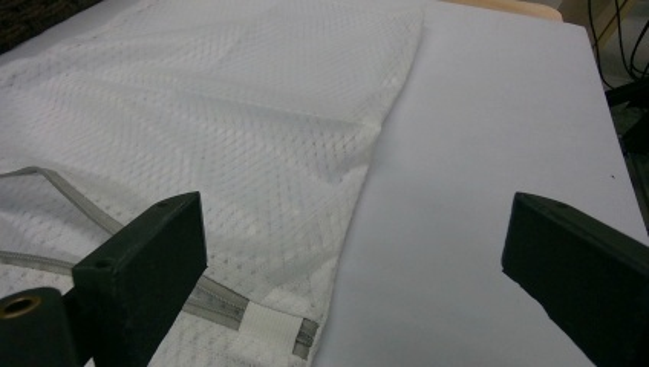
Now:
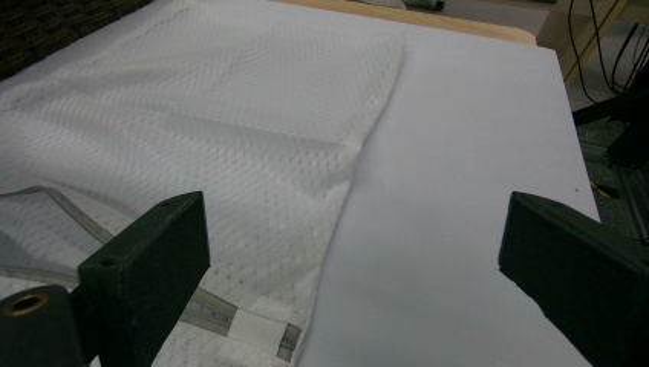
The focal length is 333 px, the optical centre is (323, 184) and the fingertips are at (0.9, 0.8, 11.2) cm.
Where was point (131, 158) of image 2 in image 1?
[134, 139]
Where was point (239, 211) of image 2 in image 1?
[249, 196]
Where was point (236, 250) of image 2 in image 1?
[247, 237]
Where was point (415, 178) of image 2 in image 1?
[437, 162]
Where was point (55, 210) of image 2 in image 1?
[54, 193]
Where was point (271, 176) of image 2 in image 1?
[283, 159]
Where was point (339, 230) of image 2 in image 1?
[356, 217]
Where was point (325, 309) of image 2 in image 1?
[343, 303]
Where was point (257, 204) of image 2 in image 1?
[269, 188]
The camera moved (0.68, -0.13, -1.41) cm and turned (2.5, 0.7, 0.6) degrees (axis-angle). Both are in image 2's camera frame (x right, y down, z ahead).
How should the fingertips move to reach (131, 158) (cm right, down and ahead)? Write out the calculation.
Same point in image 1: (134, 139)
Lens distortion: small
With the camera's turn undone = (134, 139) rotated by (-2.5, -0.7, -0.6) degrees = (129, 155)
Disparity in y = 155 - 158 = -3 px, too small to triangulate
Depth by eye: about 21.9 cm
Right of the camera = (x - centre x) * depth / focal length = (131 - 323) * 21.9 / 333 = -12.6 cm
Down from the camera = (y - centre y) * depth / focal length = (158 - 184) * 21.9 / 333 = -1.7 cm
From the fingertips = (right, down, depth) - fingertips = (-12.6, -1.7, 21.9) - (0.9, 0.8, 11.2) = (-13.5, -2.5, 10.7) cm
Between the fingers? no
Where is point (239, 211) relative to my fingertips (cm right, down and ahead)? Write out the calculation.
Same point in image 1: (249, 196)
Lens distortion: small
With the camera's turn undone = (249, 196) rotated by (-2.5, -0.7, -0.6) degrees = (245, 211)
Disparity in x = 245 - 239 = 6 px, too small to triangulate
Depth by eye: about 19.4 cm
Right of the camera = (x - centre x) * depth / focal length = (239 - 323) * 19.4 / 333 = -4.9 cm
Down from the camera = (y - centre y) * depth / focal length = (211 - 184) * 19.4 / 333 = 1.6 cm
From the fingertips = (right, down, depth) - fingertips = (-4.9, 1.6, 19.4) - (0.9, 0.8, 11.2) = (-5.8, 0.8, 8.2) cm
Between the fingers? no
